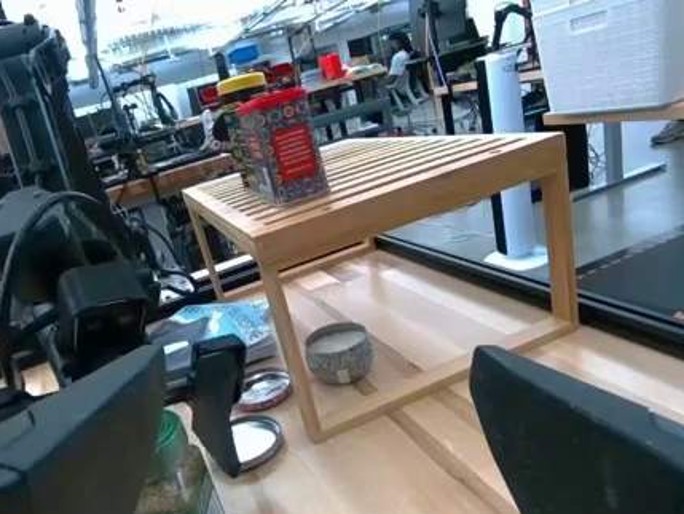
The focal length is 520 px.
[request] If the red lid @ <278, 98> were slid to the red-lidded boxy spice tin @ <292, 182>, which way would it move in the image, down or up?
[reply] down
[request] Looking at this image, if the gripper moves 10 cm forward, will the fingertips stop short of the red-lidded boxy spice tin @ <292, 182>? Reply YES or NO.
[reply] YES.
